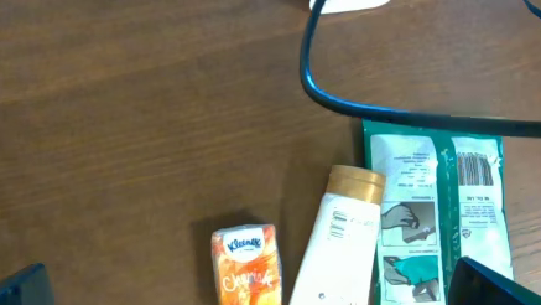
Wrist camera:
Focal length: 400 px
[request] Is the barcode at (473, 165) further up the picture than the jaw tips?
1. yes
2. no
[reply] 1.
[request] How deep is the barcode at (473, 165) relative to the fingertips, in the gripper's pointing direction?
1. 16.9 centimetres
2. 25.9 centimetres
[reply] 2.
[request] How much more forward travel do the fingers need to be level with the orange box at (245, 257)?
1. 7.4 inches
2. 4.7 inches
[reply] 1.
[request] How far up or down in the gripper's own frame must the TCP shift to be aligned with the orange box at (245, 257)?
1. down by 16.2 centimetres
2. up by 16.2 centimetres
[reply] 1.
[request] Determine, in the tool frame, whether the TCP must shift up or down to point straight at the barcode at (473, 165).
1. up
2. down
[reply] 2.
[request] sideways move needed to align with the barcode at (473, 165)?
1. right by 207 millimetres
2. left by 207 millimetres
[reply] 1.
